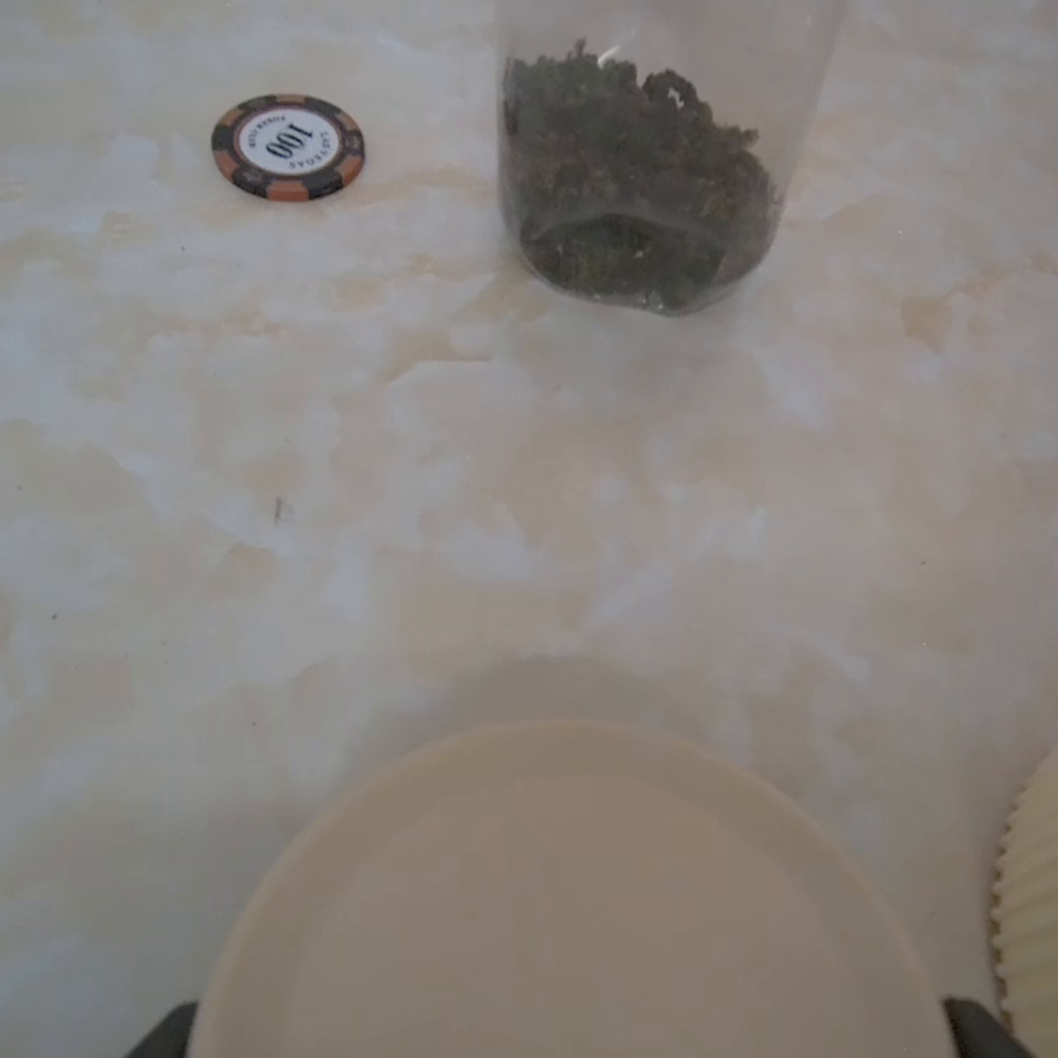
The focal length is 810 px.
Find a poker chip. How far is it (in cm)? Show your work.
Location: (292, 148)
Endpoints: (211, 147), (364, 147)
Size in pixels = 364 − 211 = 153 px
Physical size ≈ 4.0 cm
Distance = focal length × physical size ÷ size in pixels = 810 × 4.0 ÷ 153 = 21.2 cm
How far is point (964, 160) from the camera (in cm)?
26.4
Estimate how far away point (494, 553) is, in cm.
17.3
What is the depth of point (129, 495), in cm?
16.8
